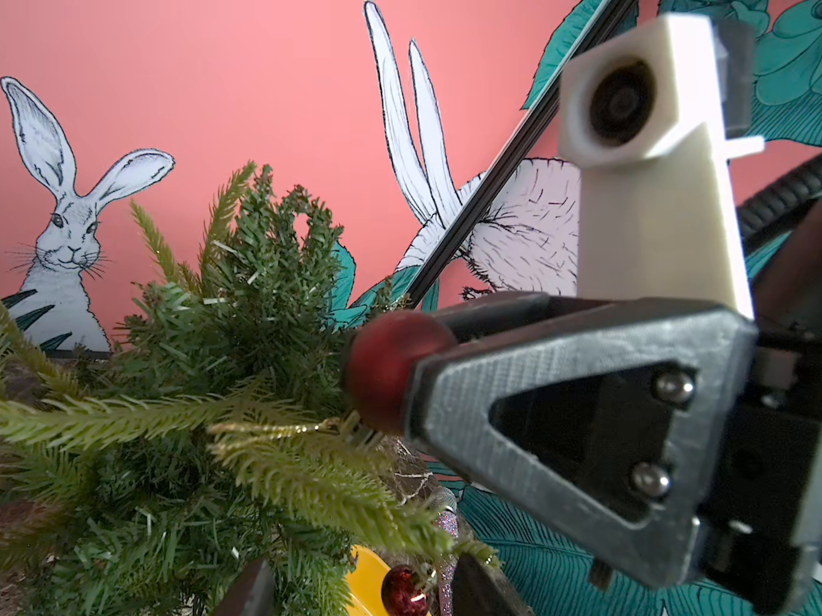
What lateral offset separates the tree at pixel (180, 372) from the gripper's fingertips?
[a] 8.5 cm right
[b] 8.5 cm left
[b] 8.5 cm left

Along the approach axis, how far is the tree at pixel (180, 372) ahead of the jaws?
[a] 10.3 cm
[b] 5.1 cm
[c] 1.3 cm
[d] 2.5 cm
[a] 10.3 cm

